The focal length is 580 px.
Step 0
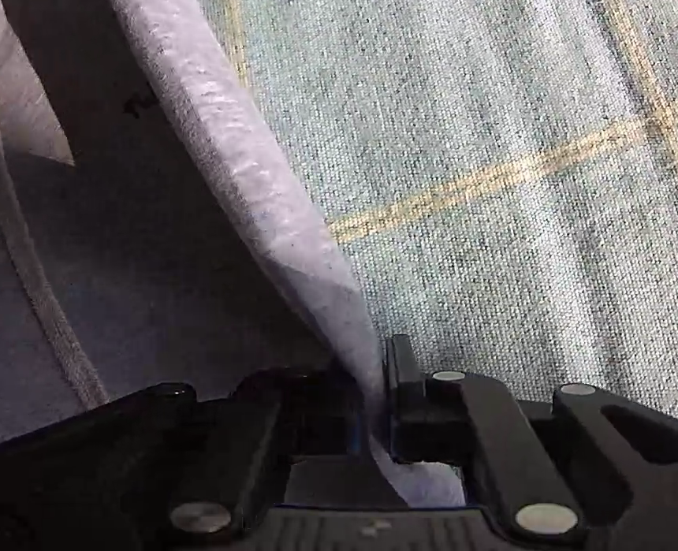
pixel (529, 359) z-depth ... 0.159 meters
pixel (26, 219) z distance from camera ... 0.192 meters
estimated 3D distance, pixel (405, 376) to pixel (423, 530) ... 0.057 meters
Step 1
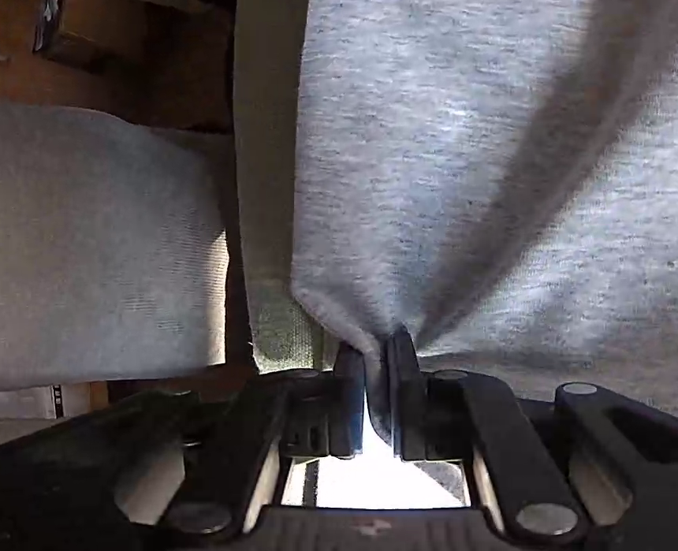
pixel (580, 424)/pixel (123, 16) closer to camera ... pixel (580, 424)
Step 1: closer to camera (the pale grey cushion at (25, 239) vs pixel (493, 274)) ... pixel (493, 274)
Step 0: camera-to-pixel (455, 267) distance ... 0.166 meters
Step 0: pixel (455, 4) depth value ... 0.182 meters
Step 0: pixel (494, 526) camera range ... 0.059 meters
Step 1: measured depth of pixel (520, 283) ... 0.125 meters
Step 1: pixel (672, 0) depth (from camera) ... 0.101 meters
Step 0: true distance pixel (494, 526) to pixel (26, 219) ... 0.192 meters
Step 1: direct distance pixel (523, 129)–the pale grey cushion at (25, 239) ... 0.207 meters
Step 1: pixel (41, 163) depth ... 0.236 meters
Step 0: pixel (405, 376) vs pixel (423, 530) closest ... pixel (423, 530)
